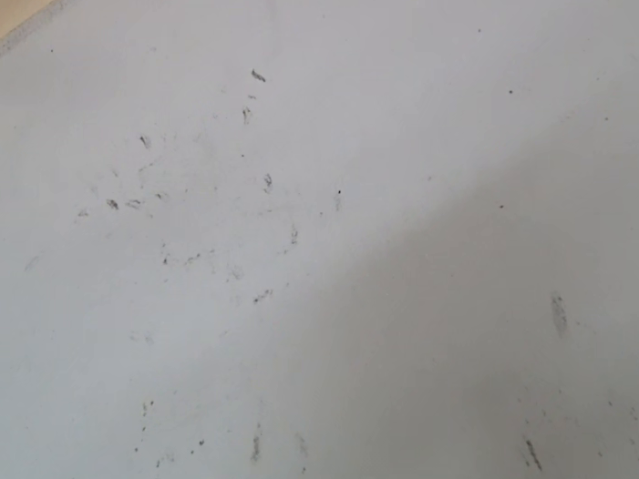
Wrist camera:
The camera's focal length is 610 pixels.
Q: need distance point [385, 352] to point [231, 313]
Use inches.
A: 2.9
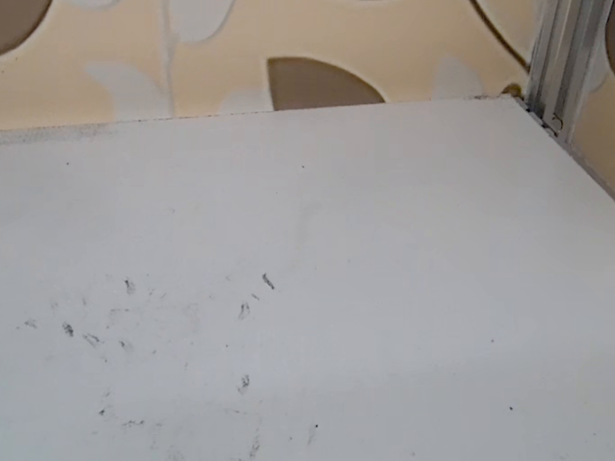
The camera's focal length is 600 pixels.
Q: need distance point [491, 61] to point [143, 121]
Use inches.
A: 11.5
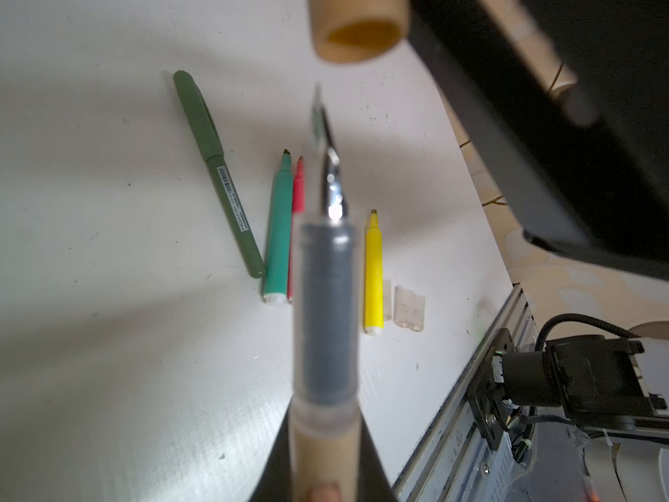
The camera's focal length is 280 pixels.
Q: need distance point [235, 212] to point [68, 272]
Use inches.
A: 3.4
